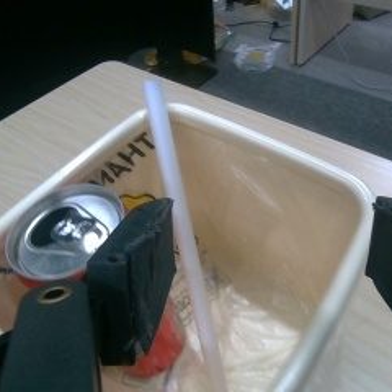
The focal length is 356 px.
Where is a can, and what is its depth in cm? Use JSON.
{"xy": [69, 234], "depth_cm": 16.3}
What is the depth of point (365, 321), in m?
0.278
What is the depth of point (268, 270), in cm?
28.1
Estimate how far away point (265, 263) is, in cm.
27.8
